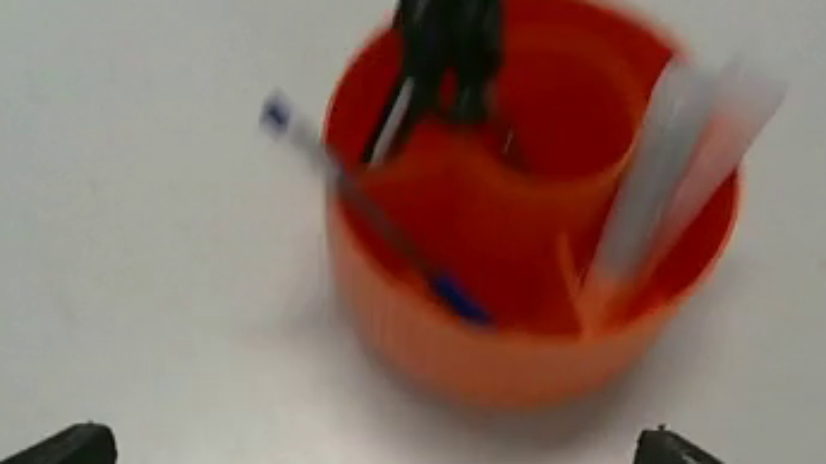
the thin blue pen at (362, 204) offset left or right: Left: 1.0 centimeters
